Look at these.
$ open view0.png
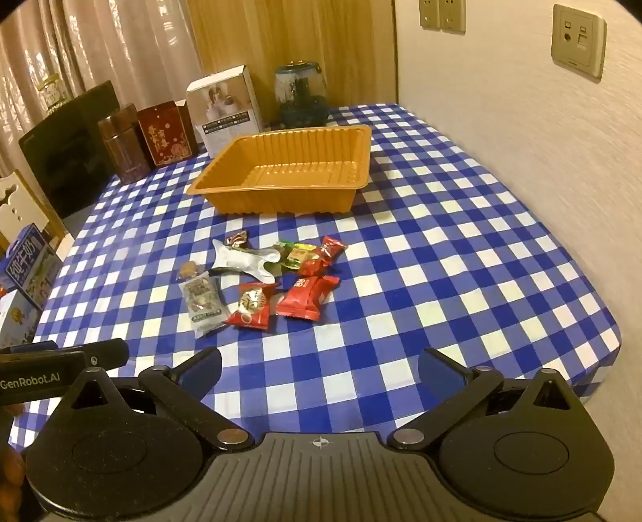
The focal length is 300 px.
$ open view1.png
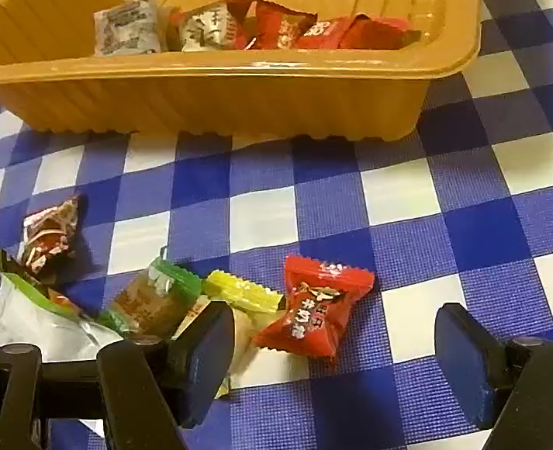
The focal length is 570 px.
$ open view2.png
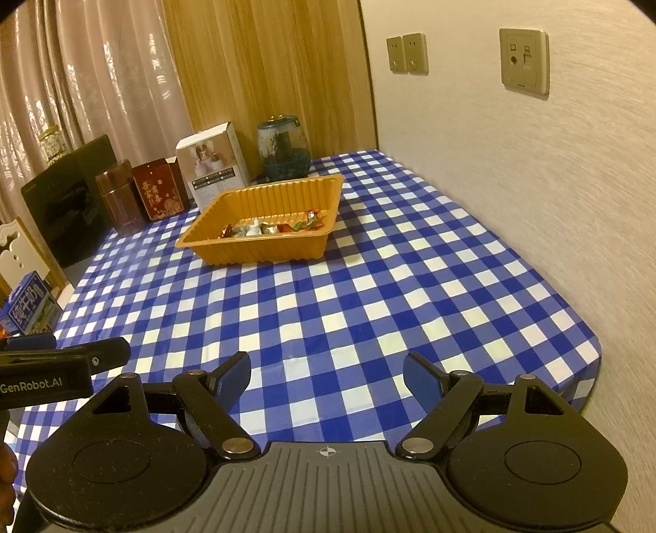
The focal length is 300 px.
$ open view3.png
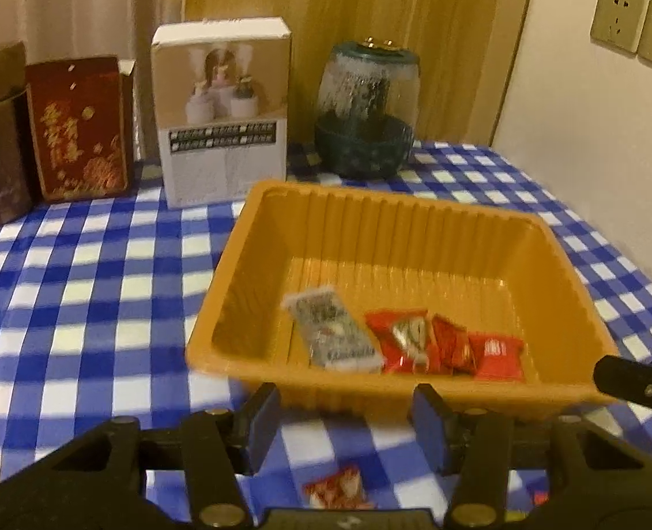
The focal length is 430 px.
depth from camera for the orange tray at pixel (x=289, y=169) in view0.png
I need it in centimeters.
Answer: 55.0 centimeters.
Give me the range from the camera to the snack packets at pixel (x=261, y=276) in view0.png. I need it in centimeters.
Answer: 36.0 centimeters.
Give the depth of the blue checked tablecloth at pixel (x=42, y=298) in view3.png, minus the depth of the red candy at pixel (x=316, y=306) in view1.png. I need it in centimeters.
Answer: 12.7 centimeters.
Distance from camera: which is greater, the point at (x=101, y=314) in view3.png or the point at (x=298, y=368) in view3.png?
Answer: The point at (x=101, y=314) in view3.png.
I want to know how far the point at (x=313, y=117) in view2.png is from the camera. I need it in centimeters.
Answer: 77.2 centimeters.
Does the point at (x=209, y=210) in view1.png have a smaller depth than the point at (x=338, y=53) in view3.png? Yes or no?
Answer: Yes.
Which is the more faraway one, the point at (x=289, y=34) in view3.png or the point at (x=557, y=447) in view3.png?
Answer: The point at (x=289, y=34) in view3.png.
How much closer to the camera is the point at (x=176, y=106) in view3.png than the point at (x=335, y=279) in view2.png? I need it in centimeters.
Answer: 5.8 centimeters.
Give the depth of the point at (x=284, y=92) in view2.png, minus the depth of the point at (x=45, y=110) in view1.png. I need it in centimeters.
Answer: 42.3 centimeters.
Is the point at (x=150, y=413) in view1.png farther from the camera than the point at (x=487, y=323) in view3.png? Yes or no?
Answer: No.
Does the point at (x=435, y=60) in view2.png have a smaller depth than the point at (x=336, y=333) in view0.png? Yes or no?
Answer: No.
